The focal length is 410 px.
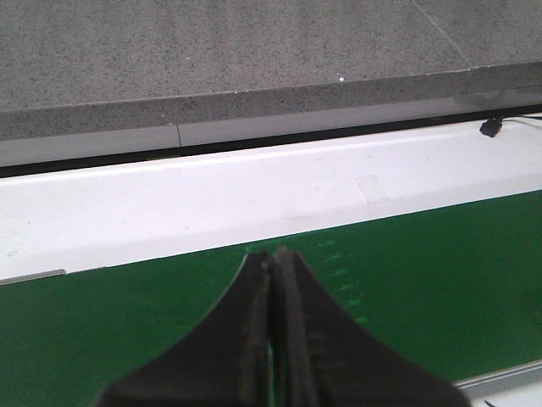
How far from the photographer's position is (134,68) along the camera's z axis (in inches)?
19.87

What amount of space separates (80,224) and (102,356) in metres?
0.200

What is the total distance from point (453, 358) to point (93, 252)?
0.351 m

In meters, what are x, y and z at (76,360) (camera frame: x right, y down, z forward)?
(-0.140, 0.126, 0.301)

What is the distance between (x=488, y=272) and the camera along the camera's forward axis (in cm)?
35.2

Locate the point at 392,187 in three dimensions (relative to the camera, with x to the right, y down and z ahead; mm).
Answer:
(148, 4, 508)

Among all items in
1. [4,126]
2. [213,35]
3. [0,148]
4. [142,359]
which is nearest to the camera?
[142,359]

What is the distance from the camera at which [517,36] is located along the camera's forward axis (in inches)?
22.69

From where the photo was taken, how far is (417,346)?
1.017ft

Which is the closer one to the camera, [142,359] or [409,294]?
[142,359]

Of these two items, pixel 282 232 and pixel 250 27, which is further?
pixel 250 27

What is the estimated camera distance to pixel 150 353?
306 mm

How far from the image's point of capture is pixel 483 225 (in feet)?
1.256

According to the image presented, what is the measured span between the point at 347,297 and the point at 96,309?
199 millimetres

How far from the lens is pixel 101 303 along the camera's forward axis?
33.0 cm

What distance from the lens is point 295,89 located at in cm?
48.7

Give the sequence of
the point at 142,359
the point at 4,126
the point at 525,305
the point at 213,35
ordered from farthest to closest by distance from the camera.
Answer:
the point at 213,35 → the point at 4,126 → the point at 525,305 → the point at 142,359

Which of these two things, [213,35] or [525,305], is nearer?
[525,305]

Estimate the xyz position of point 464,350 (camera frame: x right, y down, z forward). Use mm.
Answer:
(142, 122, 308)

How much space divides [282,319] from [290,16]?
0.583 meters

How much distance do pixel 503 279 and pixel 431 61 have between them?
29.3 cm

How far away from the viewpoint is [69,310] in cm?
32.6

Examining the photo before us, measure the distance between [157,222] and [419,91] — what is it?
35.6cm
